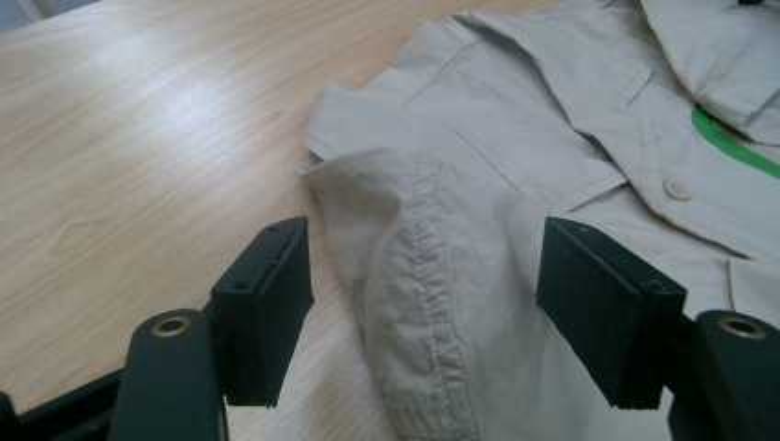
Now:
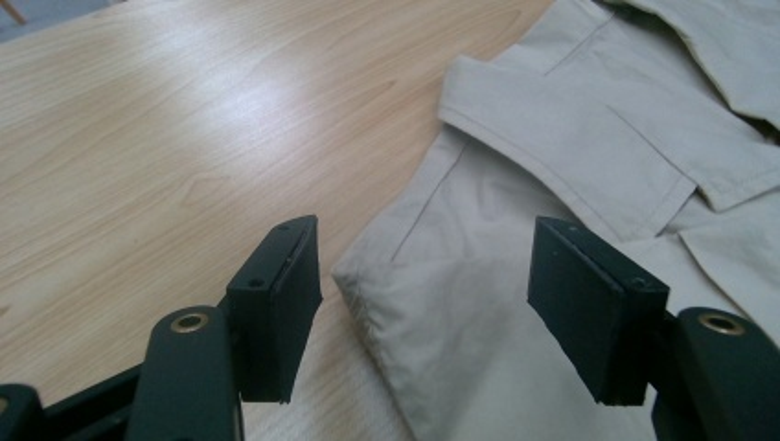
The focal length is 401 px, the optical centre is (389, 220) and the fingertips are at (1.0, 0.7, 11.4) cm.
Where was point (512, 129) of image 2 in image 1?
[367, 156]
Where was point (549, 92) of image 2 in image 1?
[397, 118]
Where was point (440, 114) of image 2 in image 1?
[305, 142]
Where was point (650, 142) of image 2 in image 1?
[489, 161]
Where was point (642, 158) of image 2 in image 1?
[484, 176]
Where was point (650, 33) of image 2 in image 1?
[510, 54]
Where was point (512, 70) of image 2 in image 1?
[374, 96]
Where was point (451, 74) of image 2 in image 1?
[317, 103]
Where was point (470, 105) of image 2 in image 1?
[329, 133]
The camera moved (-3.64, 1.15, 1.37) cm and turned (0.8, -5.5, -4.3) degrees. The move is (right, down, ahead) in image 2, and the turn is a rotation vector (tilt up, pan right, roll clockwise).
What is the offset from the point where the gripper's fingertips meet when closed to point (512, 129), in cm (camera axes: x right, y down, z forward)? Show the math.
Same point in image 1: (367, 156)
Lens distortion: small
Without the rotation = (367, 156) rotated by (-0.8, 5.5, 4.3) degrees = (410, 162)
Shift in x = 410 - 512 = -102 px
Pixels from centre = 410 - 389 = 21 px
Depth = (focal length * move right - pixels from centre * move ahead) / shift = (401 * (-3.64) - 21 * 1.37) / (-102) = (-1459.64 - 28.77) / (-102) = -1488.41 / (-102) = 14.6 cm
Right of the camera = (x - centre x) * depth / focal length = (512 - 389) * 14.6 / 401 = 4.5 cm
Down from the camera = (y - centre y) * depth / focal length = (129 - 220) * 14.6 / 401 = -3.3 cm
From the fingertips = (right, down, depth) - fingertips = (4.5, -3.3, 14.6) - (1.0, 0.7, 11.4) = (3.5, -4.0, 3.2) cm
Would closing now pinch that exact spot? no
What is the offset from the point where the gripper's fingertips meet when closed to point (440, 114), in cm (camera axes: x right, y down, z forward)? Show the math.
Same point in image 1: (305, 142)
Lens distortion: small
Without the rotation = (305, 142) rotated by (-0.8, 5.5, 4.3) degrees = (350, 144)
Shift in x = 350 - 440 = -90 px
Pixels from centre = 350 - 389 = -39 px
Depth = (focal length * move right - pixels from centre * move ahead) / shift = (401 * (-3.64) - (-39) * 1.37) / (-90) = (-1459.64 - (-53.43)) / (-90) = -1406.21 / (-90) = 15.6 cm
Right of the camera = (x - centre x) * depth / focal length = (440 - 389) * 15.6 / 401 = 2.0 cm
Down from the camera = (y - centre y) * depth / focal length = (114 - 220) * 15.6 / 401 = -4.1 cm
From the fingertips = (right, down, depth) - fingertips = (2.0, -4.1, 15.6) - (1.0, 0.7, 11.4) = (1.0, -4.8, 4.2) cm
Would closing now pinch that exact spot? no
